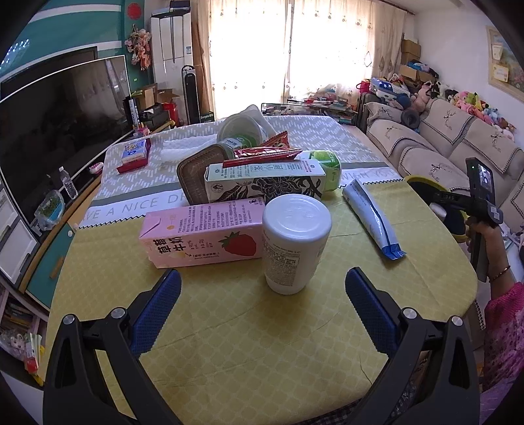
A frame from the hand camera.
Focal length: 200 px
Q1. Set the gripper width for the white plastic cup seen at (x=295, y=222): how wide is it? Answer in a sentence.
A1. The width of the white plastic cup seen at (x=295, y=222) is 4.1 cm.

